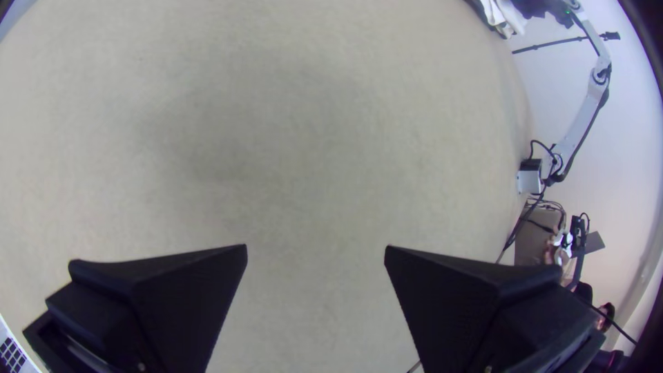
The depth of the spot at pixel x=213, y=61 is 16.1 centimetres.
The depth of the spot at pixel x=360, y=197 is 21.9 centimetres.
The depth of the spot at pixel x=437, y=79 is 26.1 centimetres.
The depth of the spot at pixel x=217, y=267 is 8.0 centimetres.
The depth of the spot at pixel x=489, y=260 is 34.6 centimetres.
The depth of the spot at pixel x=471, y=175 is 29.7 centimetres.
